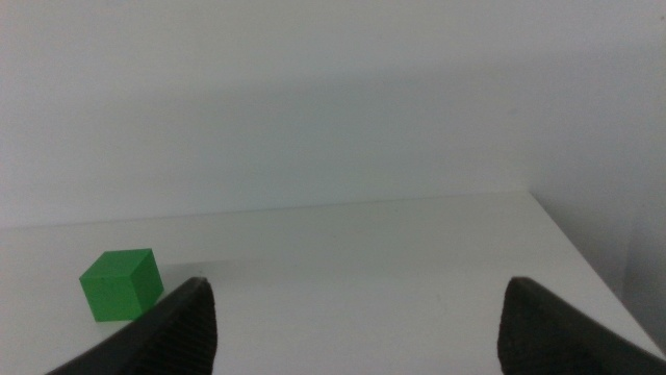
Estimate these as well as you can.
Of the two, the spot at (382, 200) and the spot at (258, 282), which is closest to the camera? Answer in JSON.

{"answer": "spot at (258, 282)"}

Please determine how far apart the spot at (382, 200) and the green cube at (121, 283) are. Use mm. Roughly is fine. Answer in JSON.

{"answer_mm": 347}

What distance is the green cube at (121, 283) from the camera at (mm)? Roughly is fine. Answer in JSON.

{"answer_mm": 449}

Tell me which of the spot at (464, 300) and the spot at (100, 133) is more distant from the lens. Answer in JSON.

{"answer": "spot at (100, 133)"}

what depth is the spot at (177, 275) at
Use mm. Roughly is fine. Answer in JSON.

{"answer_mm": 516}

